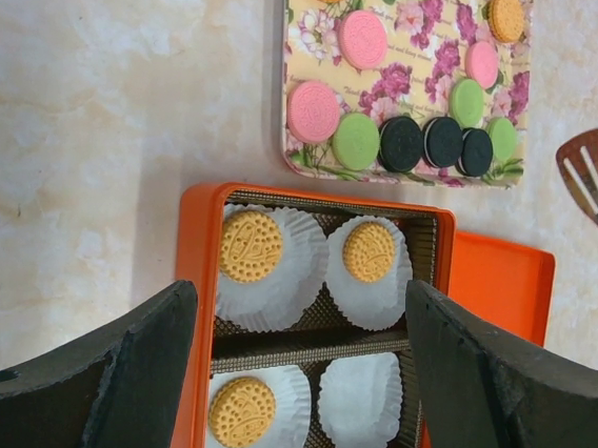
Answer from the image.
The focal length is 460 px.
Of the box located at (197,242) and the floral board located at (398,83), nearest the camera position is the box.
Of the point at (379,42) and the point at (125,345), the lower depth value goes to the point at (125,345).
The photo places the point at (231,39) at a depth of 30.6 cm.
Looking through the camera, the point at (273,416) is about 32.6 cm away.
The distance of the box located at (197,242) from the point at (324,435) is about 20.0 cm.
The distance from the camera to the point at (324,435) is 35.8 cm.
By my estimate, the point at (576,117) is 56.1 cm from the camera.
